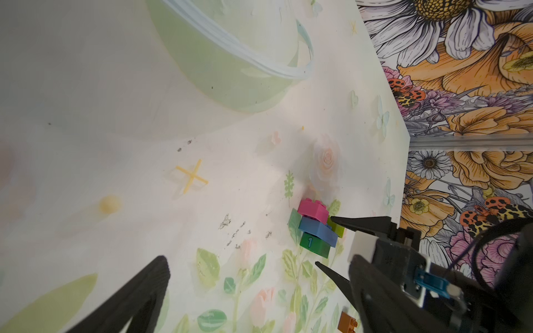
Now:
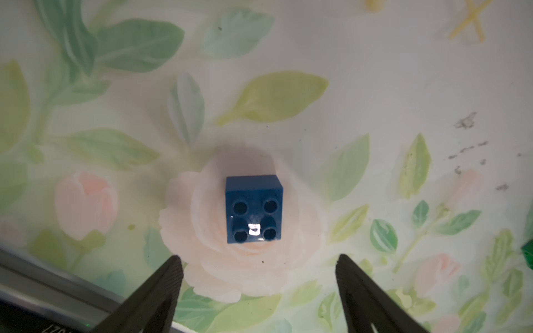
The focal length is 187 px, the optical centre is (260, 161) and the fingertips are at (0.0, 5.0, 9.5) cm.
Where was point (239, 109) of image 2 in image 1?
out of view
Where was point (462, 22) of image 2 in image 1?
[188, 181]
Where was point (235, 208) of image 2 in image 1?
out of view
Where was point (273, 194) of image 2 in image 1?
out of view
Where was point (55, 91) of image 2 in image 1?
out of view
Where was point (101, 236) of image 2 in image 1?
out of view
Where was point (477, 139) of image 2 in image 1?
[238, 224]
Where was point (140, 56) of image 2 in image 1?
out of view
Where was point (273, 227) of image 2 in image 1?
out of view
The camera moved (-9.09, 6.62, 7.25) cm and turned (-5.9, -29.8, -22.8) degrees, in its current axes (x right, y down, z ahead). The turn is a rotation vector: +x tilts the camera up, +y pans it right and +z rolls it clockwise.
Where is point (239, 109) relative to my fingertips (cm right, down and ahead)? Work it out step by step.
Same point in image 1: out of view, so can't triangulate
Depth ≈ 10.8 cm
Right of the camera ≈ -1.2 cm
Down from the camera ≈ -2.8 cm
From the fingertips = (right, down, depth) − fingertips = (-1.2, -2.8, 10.8) − (0.0, 5.0, 9.5) = (-1.2, -7.8, 1.3) cm
Is that point where the fingertips would close? no
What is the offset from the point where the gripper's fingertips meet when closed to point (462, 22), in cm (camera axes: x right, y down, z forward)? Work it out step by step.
Same point in image 1: (188, 181)
Lens distortion: small
Corrected for the turn = (188, 181) rotated by (5.9, 29.8, 22.8) degrees = (288, 152)
Disparity in x = 288 − 462 = -174 px
Pixels from centre = 288 − 260 = 28 px
Depth = (focal length × move right − pixels from centre × move ahead) ÷ disparity = (187 × (-9.09) − 28 × 7.25) ÷ (-174) = (-1699.83 − 203) ÷ (-174) = -1902.83 ÷ (-174) = 10.9 cm
Right of the camera ≈ 11.8 cm
Down from the camera ≈ -7.6 cm
From the fingertips = (right, down, depth) − fingertips = (11.8, -7.6, 10.9) − (0.0, 5.0, 9.5) = (11.8, -12.6, 1.4) cm
Is that point where the fingertips would close? no
